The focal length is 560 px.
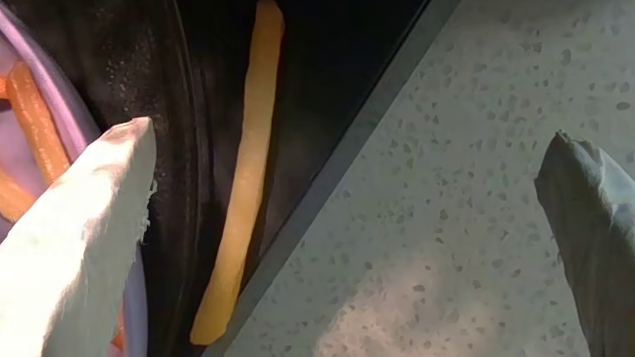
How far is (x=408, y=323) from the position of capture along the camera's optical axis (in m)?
0.21

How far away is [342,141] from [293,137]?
0.042 ft

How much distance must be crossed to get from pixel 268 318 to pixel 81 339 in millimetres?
151

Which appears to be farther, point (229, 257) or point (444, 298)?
point (444, 298)

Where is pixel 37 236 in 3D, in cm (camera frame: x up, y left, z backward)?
(-0.9, 4.4, -8.6)

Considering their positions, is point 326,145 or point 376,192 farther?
point 376,192

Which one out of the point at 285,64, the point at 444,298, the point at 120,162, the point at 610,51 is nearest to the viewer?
the point at 120,162

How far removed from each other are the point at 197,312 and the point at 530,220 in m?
0.11

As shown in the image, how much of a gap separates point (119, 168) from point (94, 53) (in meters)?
0.08

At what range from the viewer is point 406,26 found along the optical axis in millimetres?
135

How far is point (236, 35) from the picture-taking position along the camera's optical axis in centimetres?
14.8

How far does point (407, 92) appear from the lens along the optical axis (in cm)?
19.6

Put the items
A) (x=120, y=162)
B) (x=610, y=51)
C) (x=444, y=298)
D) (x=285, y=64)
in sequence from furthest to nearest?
(x=444, y=298) → (x=610, y=51) → (x=285, y=64) → (x=120, y=162)

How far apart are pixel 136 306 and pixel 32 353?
79 mm

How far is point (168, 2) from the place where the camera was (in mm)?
153

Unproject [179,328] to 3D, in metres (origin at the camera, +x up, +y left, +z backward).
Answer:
(-0.045, 0.042, -0.167)

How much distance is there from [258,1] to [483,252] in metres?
0.11

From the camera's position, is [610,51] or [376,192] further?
[376,192]

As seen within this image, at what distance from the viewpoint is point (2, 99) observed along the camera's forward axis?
16.4 cm

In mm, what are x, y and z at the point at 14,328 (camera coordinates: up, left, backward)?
(-20, 40, -72)

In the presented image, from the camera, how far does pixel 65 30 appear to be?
164 millimetres

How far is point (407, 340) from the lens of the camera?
0.21 metres

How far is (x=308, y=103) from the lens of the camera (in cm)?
14.6
